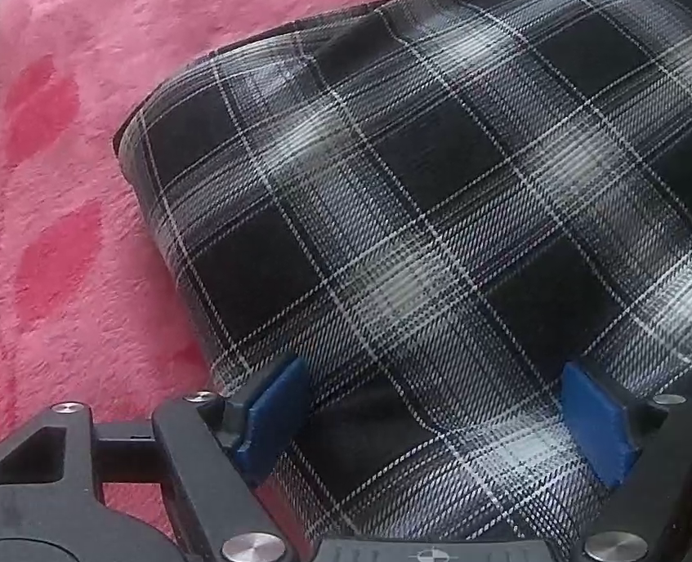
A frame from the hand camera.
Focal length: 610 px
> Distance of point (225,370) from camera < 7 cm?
No
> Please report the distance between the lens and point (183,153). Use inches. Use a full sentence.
The range from the camera to point (183,153) is 7.3 in.
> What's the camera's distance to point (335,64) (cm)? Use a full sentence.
Point (335,64) is at a depth of 19.3 cm.
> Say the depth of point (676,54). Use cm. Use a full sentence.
Relative to the camera, point (676,54) sits at a depth of 17.3 cm.
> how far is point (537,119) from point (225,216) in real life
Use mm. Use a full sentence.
The Euclidean distance from point (225,216) to point (537,119) measures 94 mm.
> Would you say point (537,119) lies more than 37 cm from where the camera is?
No
